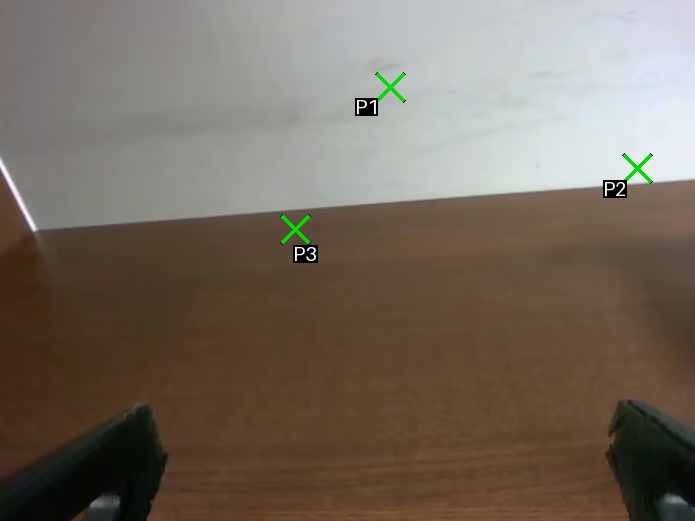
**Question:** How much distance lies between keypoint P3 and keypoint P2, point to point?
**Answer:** 44.4cm

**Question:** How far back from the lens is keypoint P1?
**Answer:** 56.5cm

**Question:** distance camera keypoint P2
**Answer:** 56.9cm

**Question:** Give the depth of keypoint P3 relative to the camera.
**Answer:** 60.2cm

